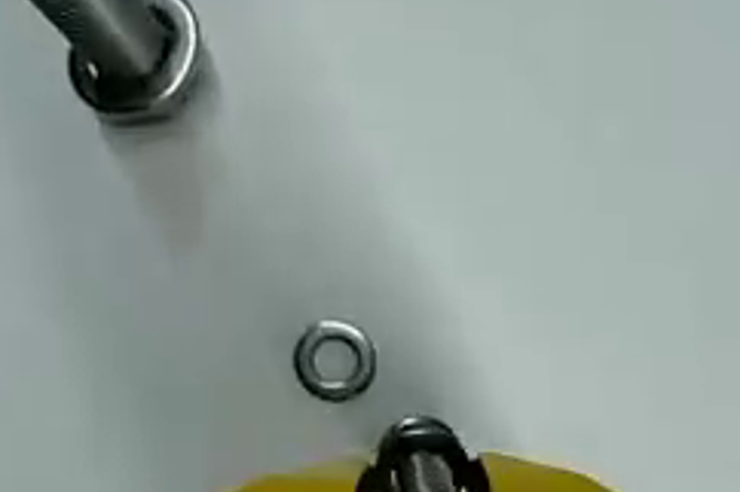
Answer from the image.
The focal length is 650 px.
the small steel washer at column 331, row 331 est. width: 1.9 centimetres
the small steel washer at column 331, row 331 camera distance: 15.2 centimetres
